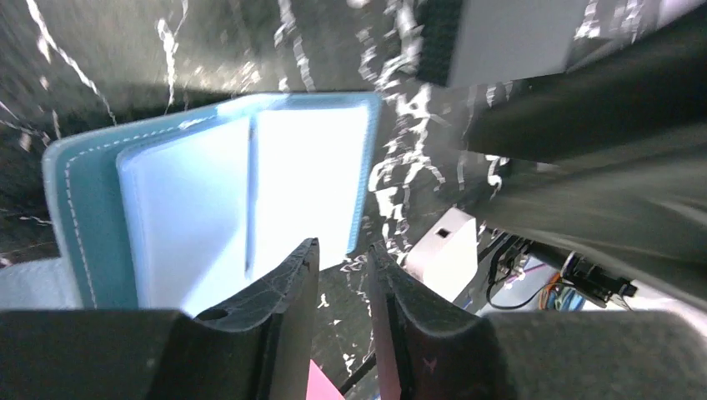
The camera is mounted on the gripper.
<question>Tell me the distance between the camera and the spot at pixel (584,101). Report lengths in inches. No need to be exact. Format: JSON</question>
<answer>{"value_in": 4}</answer>
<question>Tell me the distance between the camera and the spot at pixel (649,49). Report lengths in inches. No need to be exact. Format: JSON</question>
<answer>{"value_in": 4}</answer>
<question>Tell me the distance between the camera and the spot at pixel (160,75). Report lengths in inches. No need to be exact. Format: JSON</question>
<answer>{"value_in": 5}</answer>
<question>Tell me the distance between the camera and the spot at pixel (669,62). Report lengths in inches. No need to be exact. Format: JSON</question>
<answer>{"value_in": 4}</answer>
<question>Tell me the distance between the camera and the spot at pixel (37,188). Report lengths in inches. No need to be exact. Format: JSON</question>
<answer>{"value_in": 5}</answer>
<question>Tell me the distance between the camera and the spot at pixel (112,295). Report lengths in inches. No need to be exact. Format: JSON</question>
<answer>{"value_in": 5}</answer>
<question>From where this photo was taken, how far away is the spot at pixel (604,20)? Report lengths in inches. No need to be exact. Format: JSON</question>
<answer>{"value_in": 15}</answer>
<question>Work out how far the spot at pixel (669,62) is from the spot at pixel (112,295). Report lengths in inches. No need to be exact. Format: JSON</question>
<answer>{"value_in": 7}</answer>
